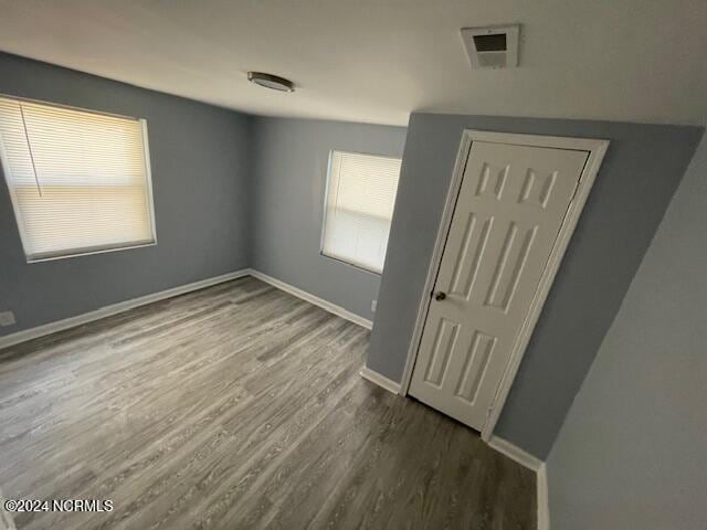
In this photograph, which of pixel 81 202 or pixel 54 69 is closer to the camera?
pixel 54 69

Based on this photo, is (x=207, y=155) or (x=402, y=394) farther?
(x=207, y=155)

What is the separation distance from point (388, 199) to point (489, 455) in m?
2.30

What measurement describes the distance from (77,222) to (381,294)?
8.96 ft

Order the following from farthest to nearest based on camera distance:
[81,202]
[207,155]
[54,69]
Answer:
[207,155] → [81,202] → [54,69]

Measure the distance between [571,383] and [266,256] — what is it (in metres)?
3.56

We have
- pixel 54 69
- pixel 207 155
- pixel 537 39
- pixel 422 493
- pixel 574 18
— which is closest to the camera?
pixel 574 18

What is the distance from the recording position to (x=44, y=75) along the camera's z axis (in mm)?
2018

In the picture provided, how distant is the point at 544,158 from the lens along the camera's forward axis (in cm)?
152

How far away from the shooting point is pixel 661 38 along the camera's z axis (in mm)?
577

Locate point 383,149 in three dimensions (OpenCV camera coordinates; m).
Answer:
(0.30, -1.15, 2.77)

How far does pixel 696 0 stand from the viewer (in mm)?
447

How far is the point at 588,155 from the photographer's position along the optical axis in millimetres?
1425

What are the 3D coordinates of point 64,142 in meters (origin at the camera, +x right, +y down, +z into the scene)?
(-2.31, -0.98, 2.23)

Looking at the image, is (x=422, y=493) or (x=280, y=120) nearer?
(x=422, y=493)

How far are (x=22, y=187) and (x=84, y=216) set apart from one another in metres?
0.42

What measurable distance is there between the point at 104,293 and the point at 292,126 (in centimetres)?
264

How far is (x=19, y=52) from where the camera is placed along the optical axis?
5.76ft

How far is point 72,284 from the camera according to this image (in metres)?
2.53

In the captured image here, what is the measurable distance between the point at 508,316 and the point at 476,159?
39.4 inches

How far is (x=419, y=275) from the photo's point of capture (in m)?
2.05

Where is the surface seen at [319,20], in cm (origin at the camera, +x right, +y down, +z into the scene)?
(-9, -65, 74)

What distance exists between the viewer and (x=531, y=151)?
1540mm
